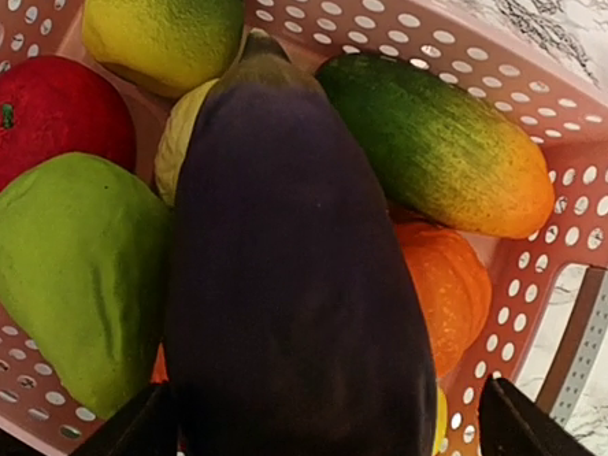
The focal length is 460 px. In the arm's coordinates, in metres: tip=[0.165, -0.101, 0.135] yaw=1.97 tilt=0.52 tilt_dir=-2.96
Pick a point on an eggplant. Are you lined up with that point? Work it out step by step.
Eggplant: at (301, 364)
Spot straight below the gripper: (328, 408)
Gap right in the picture ≈ -0.006 m
Gap up in the picture ≈ 0.017 m
Picture right, in the arm's axes = (cos(yaw), sin(yaw)) = (cos(1.97), sin(1.97)) = (-0.389, 0.921)
Picture up, in the arm's axes = (-sin(yaw), cos(yaw)) = (-0.921, -0.389)
Move = gap right × picture right + gap up × picture up = -0.006 × (-0.389, 0.921) + 0.017 × (-0.921, -0.389) = (-0.013, -0.012) m
Goal = tip + move = (0.165, -0.101) + (-0.013, -0.012) = (0.152, -0.113) m
Length of the move = √((-0.013)² + (-0.012)²) = 0.018 m
Lined up (within 0.02 m)? 0.018 < 0.02, so yes
